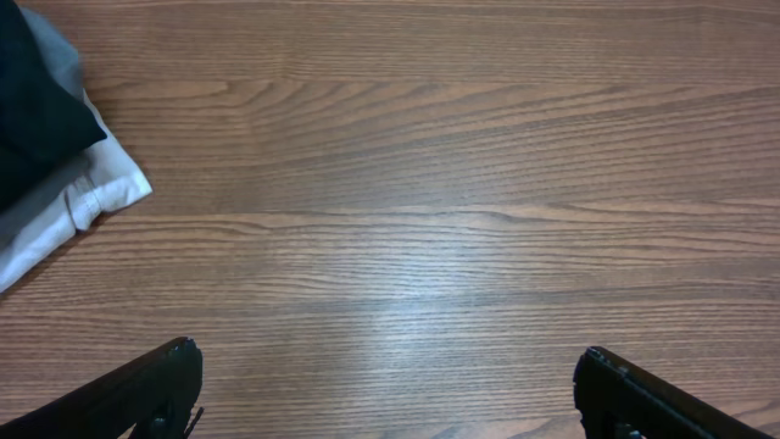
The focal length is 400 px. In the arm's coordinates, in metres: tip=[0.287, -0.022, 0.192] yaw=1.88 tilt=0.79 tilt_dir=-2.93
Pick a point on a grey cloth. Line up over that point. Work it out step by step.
Grey cloth: at (57, 53)
Where the gripper would land: (362, 356)
Offset right in the image ~ -0.209 m
Offset up in the image ~ 0.187 m
Image right, in the arm's axes = (cos(yaw), sin(yaw)) = (cos(1.88), sin(1.88)) = (-0.304, 0.953)
Image up, in the arm's axes = (-sin(yaw), cos(yaw)) = (-0.953, -0.304)
Move = offset right * image right + offset up * image up = -0.209 * (-0.304, 0.953) + 0.187 * (-0.953, -0.304) = (-0.115, -0.256) m
New position = tip + move = (0.287, -0.022) + (-0.115, -0.256) = (0.172, -0.278) m
Length of the move = sqrt((-0.115)**2 + (-0.256)**2) = 0.281 m
Already lined up (within 0.02 m)? 0.281 >= 0.02, so no
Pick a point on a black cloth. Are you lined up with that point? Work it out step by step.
Black cloth: at (50, 128)
Where the gripper would land: (362, 356)
Offset right in the image ~ -0.179 m
Offset up in the image ~ 0.118 m
Image right, in the arm's axes = (cos(yaw), sin(yaw)) = (cos(1.88), sin(1.88)) = (-0.304, 0.953)
Image up, in the arm's axes = (-sin(yaw), cos(yaw)) = (-0.953, -0.304)
Move = offset right * image right + offset up * image up = -0.179 * (-0.304, 0.953) + 0.118 * (-0.953, -0.304) = (-0.058, -0.206) m
New position = tip + move = (0.287, -0.022) + (-0.058, -0.206) = (0.229, -0.228) m
Length of the move = sqrt((-0.058)**2 + (-0.206)**2) = 0.214 m
Lined up (within 0.02 m)? 0.214 >= 0.02, so no
